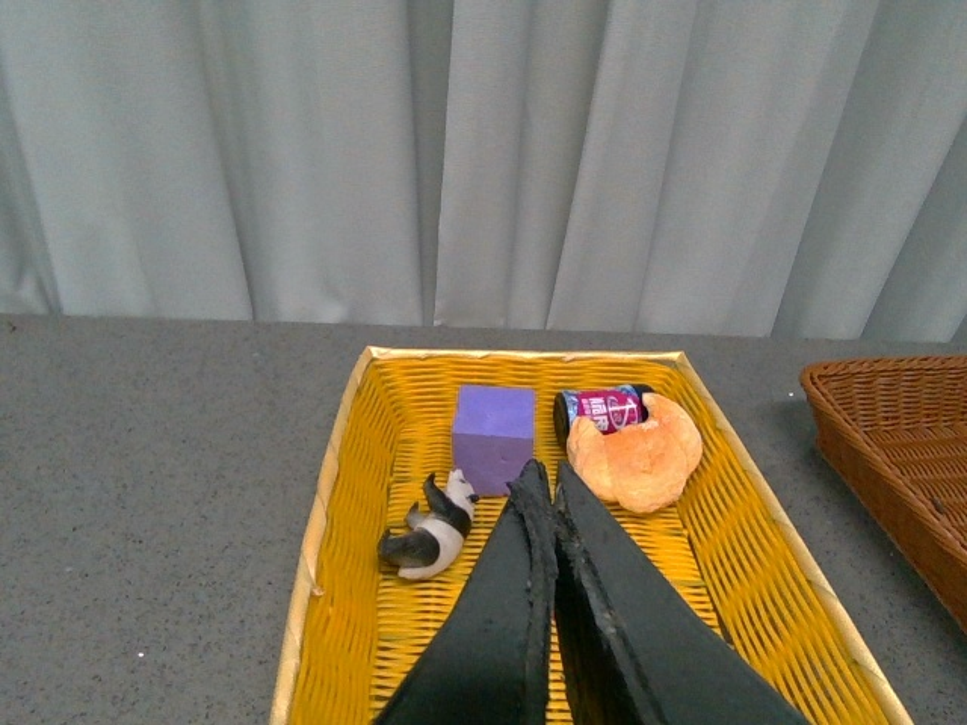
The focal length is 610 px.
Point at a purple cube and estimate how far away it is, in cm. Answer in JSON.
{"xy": [494, 416], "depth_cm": 42.7}
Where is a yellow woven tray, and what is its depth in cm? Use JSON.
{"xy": [727, 544], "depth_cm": 39.2}
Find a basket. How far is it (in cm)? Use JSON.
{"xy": [892, 414], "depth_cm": 53.7}
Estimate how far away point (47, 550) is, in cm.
39.2
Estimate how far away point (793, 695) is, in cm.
31.2
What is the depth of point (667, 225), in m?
0.61
